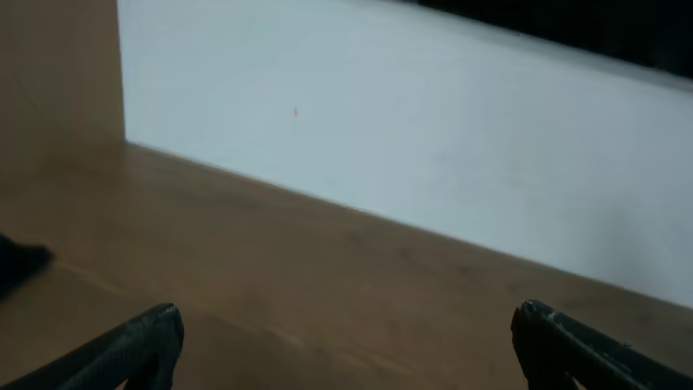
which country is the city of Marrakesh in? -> Morocco
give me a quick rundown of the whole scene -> The view is dim and a bit blurry, with a brown surface below a plain white panel or wall that has a tiny reddish mark on it. Two black gripper fingers come in at the bottom corners, and a black object is cut off at the left edge. The top right corner is very dark.
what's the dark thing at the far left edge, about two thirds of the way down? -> a black object, mostly cut off
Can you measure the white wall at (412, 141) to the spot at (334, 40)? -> 9 inches.
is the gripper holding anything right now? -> No, the jaws are open with nothing between them.
